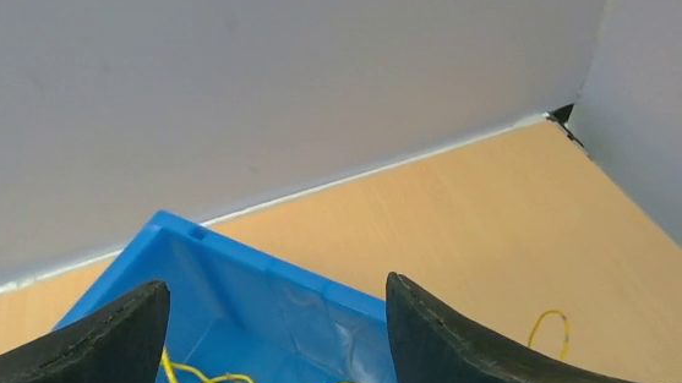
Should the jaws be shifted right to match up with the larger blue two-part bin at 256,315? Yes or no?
No
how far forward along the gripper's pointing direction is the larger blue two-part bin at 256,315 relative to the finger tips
3.0 inches
